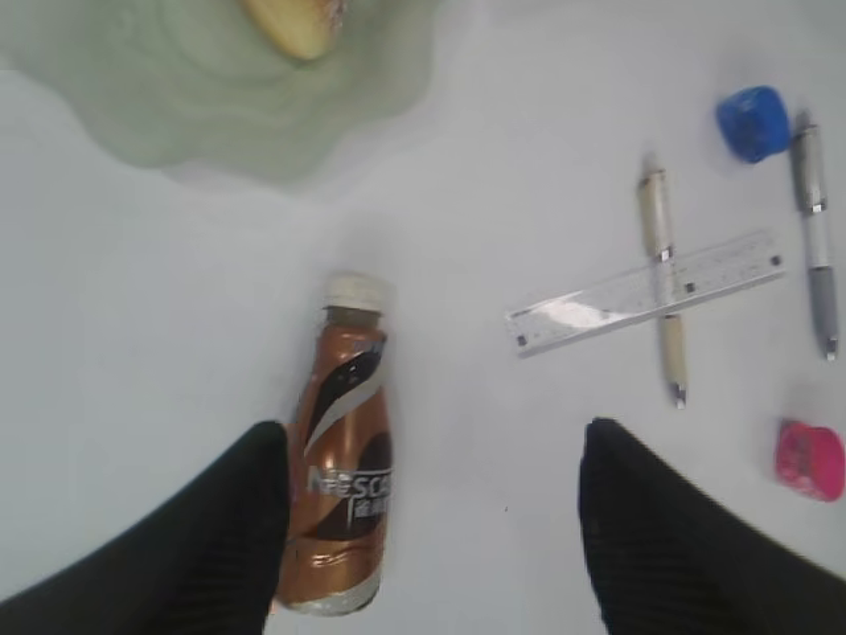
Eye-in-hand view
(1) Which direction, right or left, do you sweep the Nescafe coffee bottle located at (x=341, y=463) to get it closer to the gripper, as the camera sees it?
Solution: Right.
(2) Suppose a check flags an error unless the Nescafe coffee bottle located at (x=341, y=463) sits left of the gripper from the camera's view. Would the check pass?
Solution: Yes.
